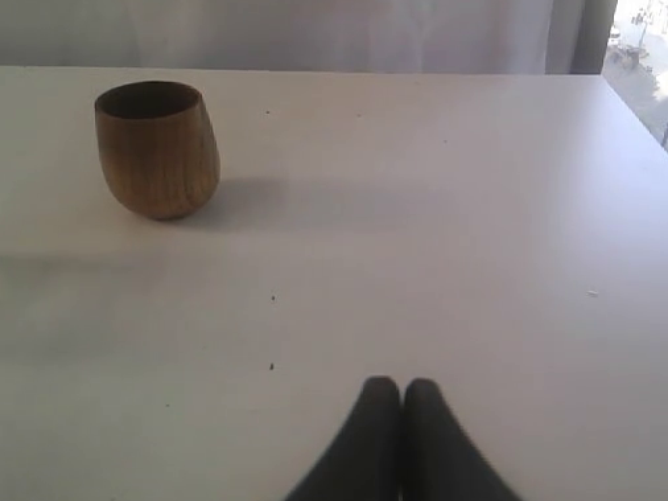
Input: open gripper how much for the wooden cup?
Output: approximately 0.076 meters
